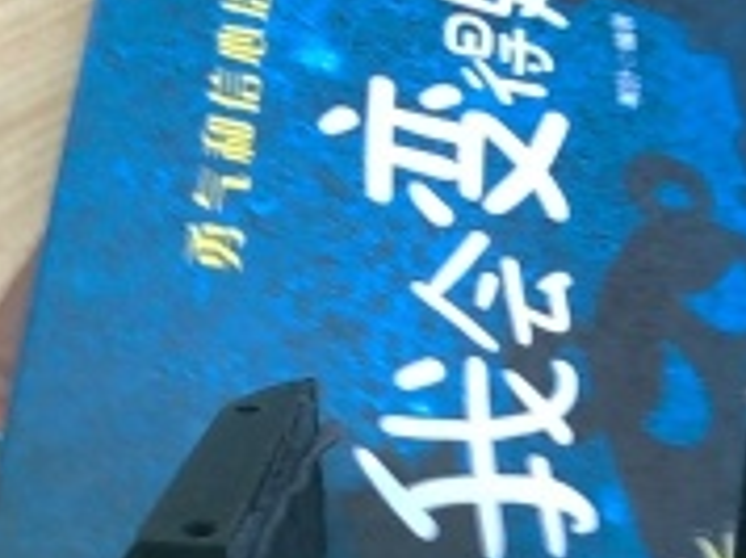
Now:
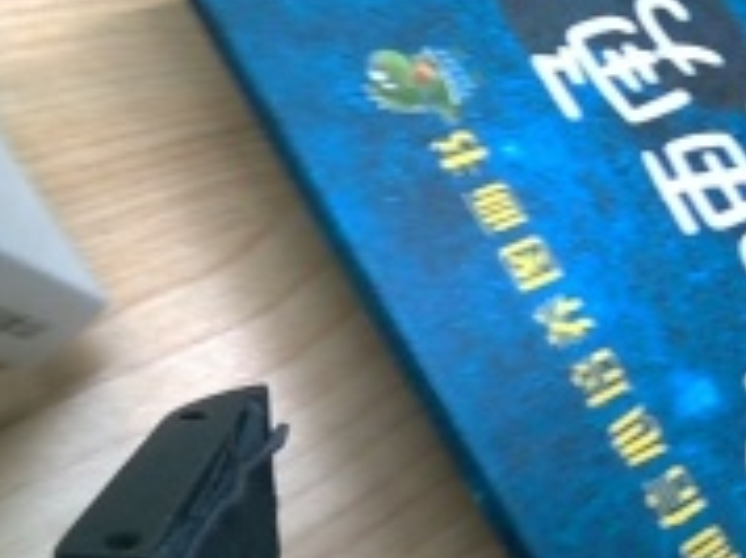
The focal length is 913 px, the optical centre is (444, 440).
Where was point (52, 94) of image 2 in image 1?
out of view
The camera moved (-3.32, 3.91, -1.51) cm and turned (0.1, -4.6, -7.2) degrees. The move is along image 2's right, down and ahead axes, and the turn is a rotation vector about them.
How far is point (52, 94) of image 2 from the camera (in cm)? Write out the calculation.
In image 1: out of view, so can't triangulate
Depth ≈ 14.5 cm
